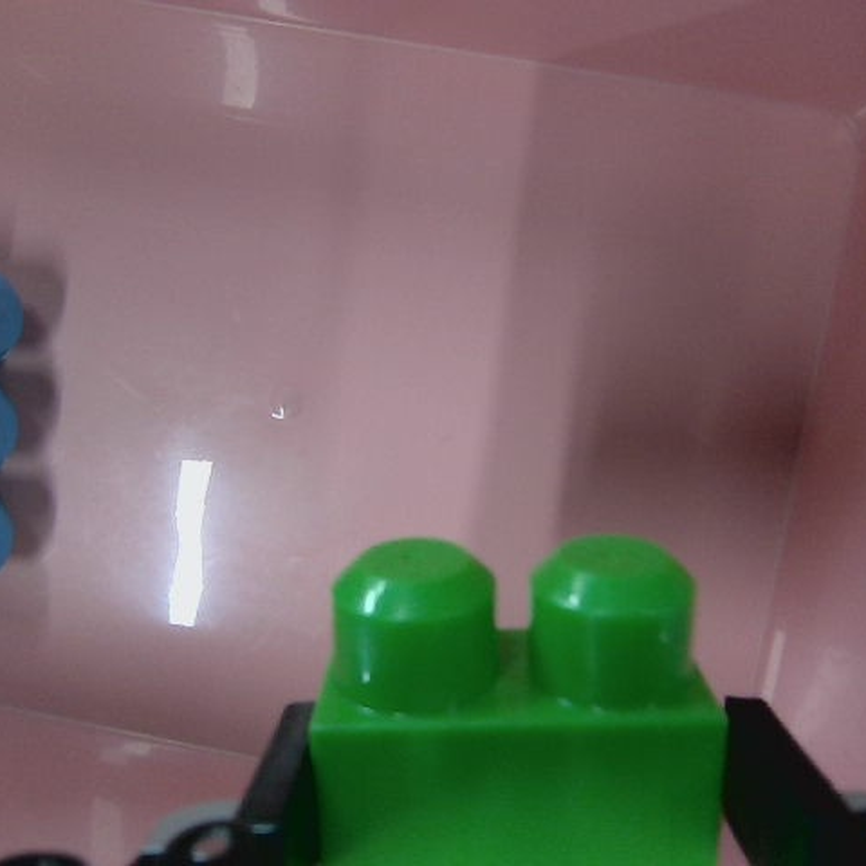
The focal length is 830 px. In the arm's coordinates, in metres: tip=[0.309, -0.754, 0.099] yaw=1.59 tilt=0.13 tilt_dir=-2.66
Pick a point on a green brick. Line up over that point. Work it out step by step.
Green brick: at (561, 740)
Going straight down, the gripper lands at: (523, 740)
Gap right in the picture ≈ 0.006 m
Gap up in the picture ≈ 0.010 m
Picture right, in the arm's axes = (cos(yaw), sin(yaw)) = (cos(1.59), sin(1.59)) = (-0.019, 1.000)
Picture up, in the arm's axes = (-sin(yaw), cos(yaw)) = (-1.000, -0.019)
Move = gap right × picture right + gap up × picture up = 0.006 × (-0.019, 1.000) + 0.010 × (-1.000, -0.019) = (-0.010, 0.006) m
Goal = tip + move = (0.309, -0.754) + (-0.010, 0.006) = (0.299, -0.748) m
Length of the move = √((-0.010)² + 0.006²) = 0.012 m
Lined up before moving (within 0.02 m)? 0.012 < 0.02, so yes
